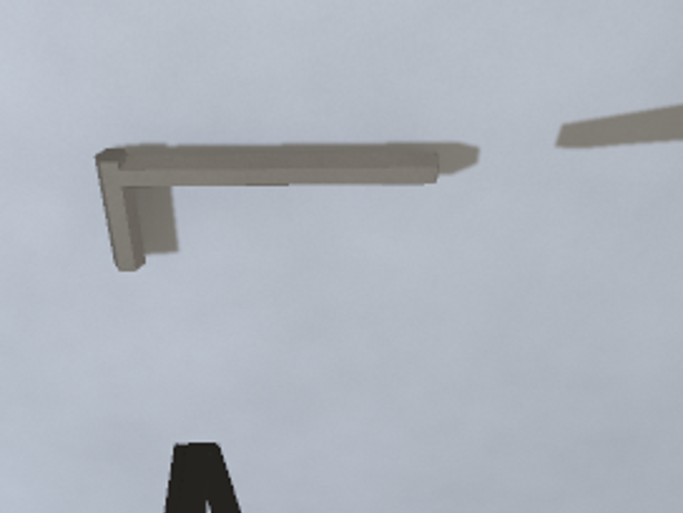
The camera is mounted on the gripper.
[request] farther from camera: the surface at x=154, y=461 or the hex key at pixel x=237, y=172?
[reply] Probably the surface at x=154, y=461.
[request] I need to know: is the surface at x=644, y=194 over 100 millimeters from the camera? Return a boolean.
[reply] True
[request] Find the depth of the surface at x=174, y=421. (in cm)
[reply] Somewhere near 20.9 centimeters.
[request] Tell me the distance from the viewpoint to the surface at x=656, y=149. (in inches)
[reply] Looks like 6.6 inches.
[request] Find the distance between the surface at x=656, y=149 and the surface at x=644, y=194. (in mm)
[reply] Close to 11 millimeters.
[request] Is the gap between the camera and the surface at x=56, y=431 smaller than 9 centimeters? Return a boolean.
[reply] False
